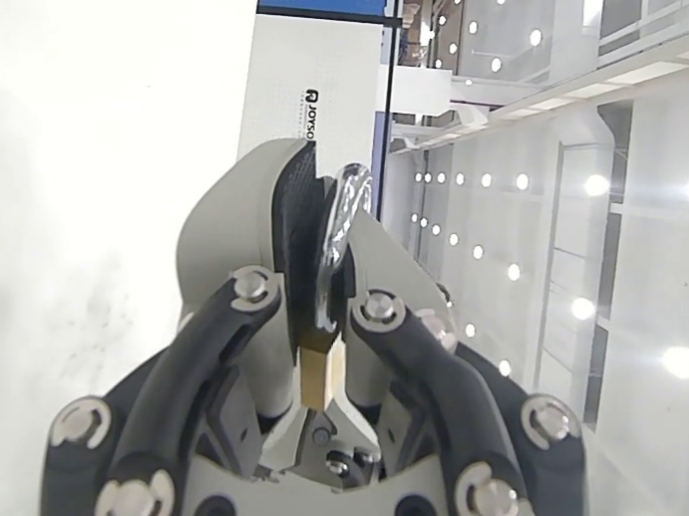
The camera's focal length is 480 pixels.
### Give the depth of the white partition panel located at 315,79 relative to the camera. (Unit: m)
3.177 m

